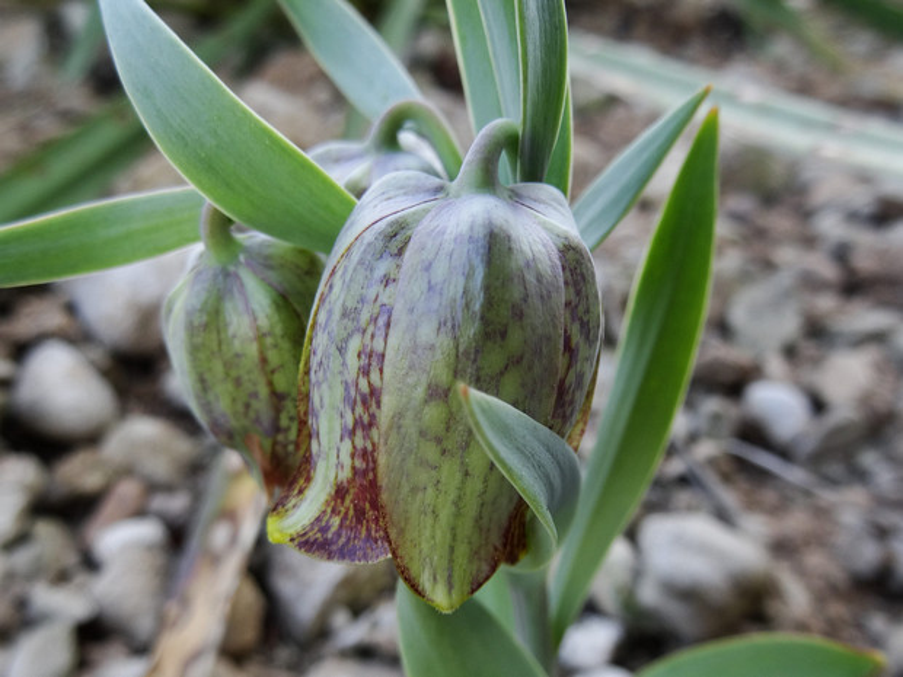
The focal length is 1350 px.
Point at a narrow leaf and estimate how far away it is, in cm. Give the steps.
Position in the image: (644, 373)
Endpoints: (557, 639), (714, 111)
Size in the image = sqrt((714 - 557)^2 + (639 - 111)^2) = 551 px
Real size: about 5.2 cm
Depth = focal length * real size / size in the image = 1350 * 5.2 / 551 = 12.7 cm
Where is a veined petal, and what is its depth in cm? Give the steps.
Position in the image: (485, 347)
Endpoints: (433, 603), (491, 198)
Size in the image = sqrt((491 - 433)^2 + (603 - 198)^2) = 409 px
Real size: about 2.9 cm
Depth = focal length * real size / size in the image = 1350 * 2.9 / 409 = 9.6 cm
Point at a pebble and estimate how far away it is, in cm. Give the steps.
Position in the image: (698, 575)
Endpoints: (640, 549), (762, 602)
Size in the image = sqrt((762 - 640)^2 + (602 - 549)^2) = 133 px
Real size: about 1.7 cm
Depth = focal length * real size / size in the image = 1350 * 1.7 / 133 = 17.3 cm
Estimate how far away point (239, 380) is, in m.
0.112
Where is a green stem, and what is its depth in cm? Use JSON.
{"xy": [421, 127], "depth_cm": 11.5}
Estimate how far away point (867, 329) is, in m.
0.234
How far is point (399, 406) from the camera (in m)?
0.095
